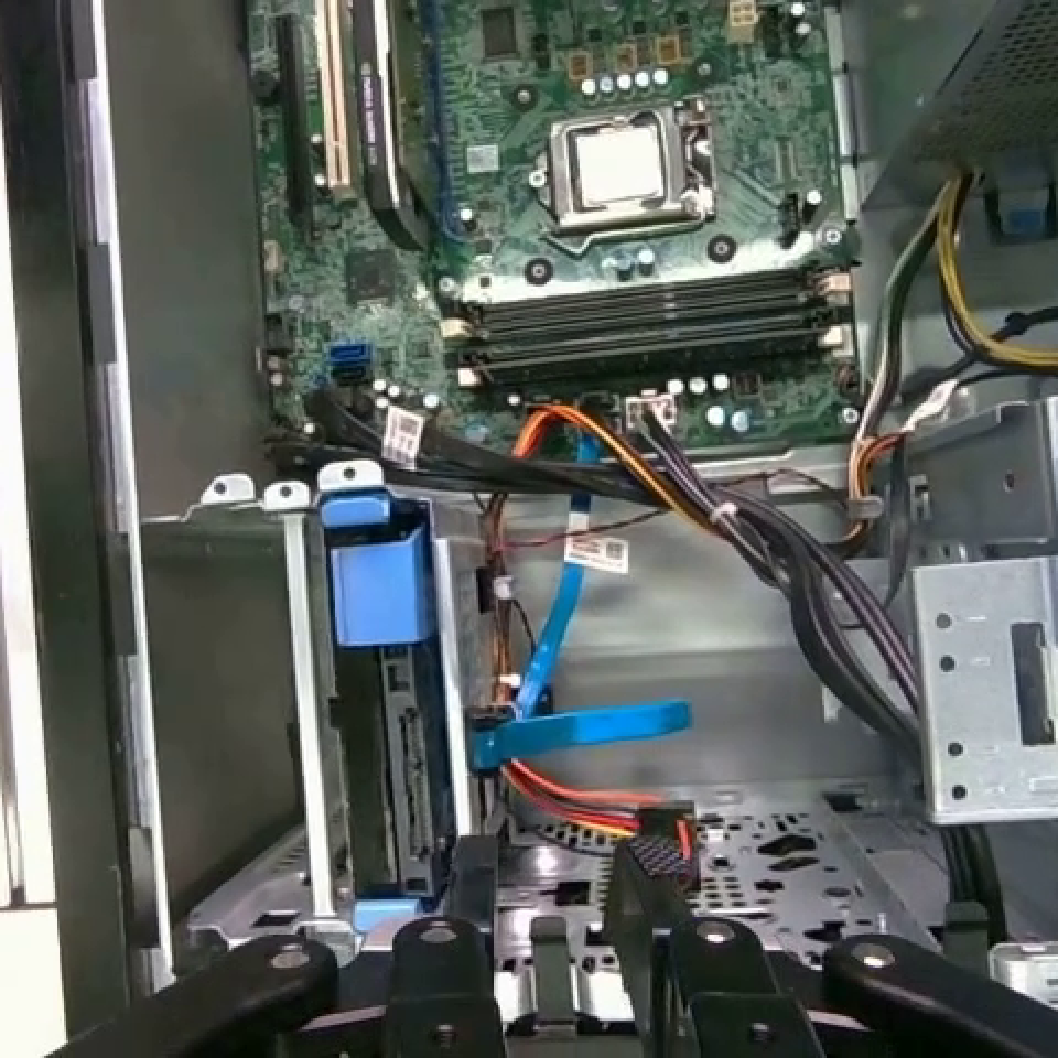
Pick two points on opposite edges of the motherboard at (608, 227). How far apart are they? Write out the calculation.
Actual span: about 24.6 cm
Edges: (265, 227), (849, 227)
Apparent span = 849 - 265 = 584 px
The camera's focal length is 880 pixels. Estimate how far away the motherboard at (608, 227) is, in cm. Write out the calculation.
Distance from the camera = focal length * actual span / apparent span = 880 * 24.6 / 584 = 37.1 cm
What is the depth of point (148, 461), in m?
0.26
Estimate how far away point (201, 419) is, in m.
0.31
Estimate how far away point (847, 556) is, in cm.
31.7
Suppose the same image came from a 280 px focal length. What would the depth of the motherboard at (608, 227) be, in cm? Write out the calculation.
Distance from the camera = focal length * actual span / apparent span = 280 * 24.6 / 584 = 11.8 cm
